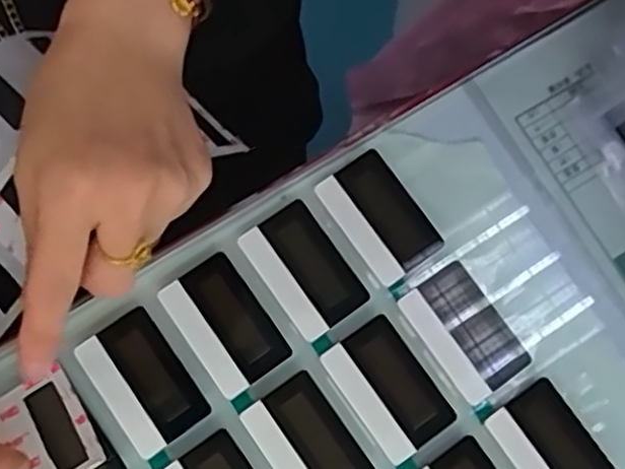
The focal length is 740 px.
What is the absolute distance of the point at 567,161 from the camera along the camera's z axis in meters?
0.347

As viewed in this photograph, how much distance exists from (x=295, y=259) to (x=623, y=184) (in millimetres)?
151

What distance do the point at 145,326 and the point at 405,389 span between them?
0.369ft

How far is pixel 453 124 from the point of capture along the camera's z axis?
0.349m

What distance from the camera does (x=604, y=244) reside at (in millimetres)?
341

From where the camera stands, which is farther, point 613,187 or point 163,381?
point 613,187

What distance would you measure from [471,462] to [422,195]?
0.378 ft

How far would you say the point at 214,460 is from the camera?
0.300m

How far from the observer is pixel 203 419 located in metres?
0.303

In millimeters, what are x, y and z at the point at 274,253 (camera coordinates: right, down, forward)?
(-16, 8, 319)

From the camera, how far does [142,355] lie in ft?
1.002

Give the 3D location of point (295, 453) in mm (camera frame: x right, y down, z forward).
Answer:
(-7, 89, 303)

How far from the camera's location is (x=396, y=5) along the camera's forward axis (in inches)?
41.20

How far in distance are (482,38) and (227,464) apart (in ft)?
1.569

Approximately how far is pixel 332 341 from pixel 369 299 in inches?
0.95

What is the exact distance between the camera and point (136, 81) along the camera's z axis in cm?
29.3

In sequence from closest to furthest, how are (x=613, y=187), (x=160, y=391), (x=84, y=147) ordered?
(x=84, y=147)
(x=160, y=391)
(x=613, y=187)

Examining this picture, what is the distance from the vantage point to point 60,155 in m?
0.268

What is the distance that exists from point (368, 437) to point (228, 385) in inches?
2.44

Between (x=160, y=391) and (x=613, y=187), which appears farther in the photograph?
(x=613, y=187)

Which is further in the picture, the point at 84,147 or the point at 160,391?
the point at 160,391

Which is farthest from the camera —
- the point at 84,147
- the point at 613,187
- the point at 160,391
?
the point at 613,187

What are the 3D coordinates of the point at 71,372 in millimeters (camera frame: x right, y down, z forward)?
(-100, 57, 302)
